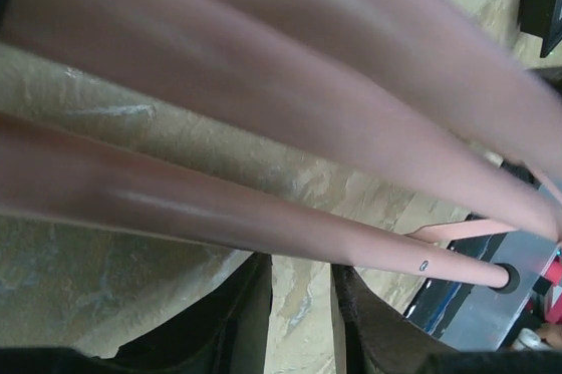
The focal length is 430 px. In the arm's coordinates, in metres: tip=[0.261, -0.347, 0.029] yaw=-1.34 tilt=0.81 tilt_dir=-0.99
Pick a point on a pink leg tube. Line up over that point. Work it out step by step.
Pink leg tube: at (13, 167)
Where the gripper would land: (263, 231)
Error right in the image ~ -0.066 m
Error up in the image ~ 0.071 m
Image right, in the arm's axes = (cos(yaw), sin(yaw)) = (cos(-1.34), sin(-1.34)) = (0.229, -0.973)
Image up, in the arm's axes = (-sin(yaw), cos(yaw)) = (0.973, 0.229)
Move = error right * image right + error up * image up = -0.066 * (0.229, -0.973) + 0.071 * (0.973, 0.229) = (0.054, 0.080) m
New position = tip + move = (0.261, -0.347) + (0.054, 0.080) = (0.315, -0.267) m
Distance to move = sqrt(0.054**2 + 0.080**2) = 0.097 m
Lined up before moving (within 0.02 m)? 0.097 >= 0.02, so no
